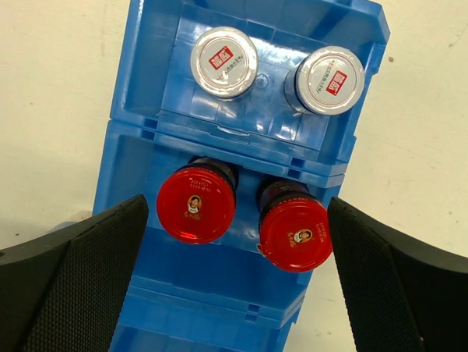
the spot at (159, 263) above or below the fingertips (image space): Below.
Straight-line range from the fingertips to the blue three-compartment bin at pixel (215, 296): 19 centimetres.
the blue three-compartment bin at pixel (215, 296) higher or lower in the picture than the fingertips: Lower.
